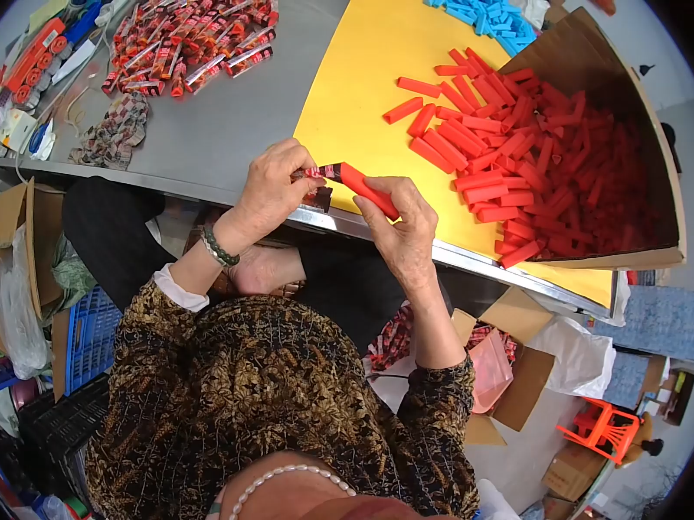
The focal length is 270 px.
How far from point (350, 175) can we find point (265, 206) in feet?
0.31

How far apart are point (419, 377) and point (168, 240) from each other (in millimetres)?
929

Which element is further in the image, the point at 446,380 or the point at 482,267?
the point at 482,267

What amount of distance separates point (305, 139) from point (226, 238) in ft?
0.65

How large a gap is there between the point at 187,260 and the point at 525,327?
0.98m

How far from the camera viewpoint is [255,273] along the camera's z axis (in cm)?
46.0

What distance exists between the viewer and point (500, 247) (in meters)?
0.43

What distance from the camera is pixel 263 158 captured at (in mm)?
243

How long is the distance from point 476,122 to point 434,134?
0.11m

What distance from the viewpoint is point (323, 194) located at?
373 mm

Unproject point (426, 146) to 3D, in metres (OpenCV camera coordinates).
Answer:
(0.132, -0.184, 0.396)

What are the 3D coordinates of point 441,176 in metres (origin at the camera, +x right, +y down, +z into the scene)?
(0.161, -0.140, 0.417)

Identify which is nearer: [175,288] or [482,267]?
[175,288]

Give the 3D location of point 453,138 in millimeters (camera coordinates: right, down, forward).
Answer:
(183, -206, 396)

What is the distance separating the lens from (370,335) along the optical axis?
1.581 ft

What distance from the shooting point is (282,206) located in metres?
0.26

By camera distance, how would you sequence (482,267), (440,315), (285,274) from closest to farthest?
(440,315) → (482,267) → (285,274)

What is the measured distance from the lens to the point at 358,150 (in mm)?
385

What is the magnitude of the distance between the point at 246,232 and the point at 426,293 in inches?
8.04

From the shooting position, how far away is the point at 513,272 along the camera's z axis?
44.1 centimetres

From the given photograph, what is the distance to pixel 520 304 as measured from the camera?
0.74 metres

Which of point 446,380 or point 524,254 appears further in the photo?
point 524,254

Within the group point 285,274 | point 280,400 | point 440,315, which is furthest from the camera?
point 285,274
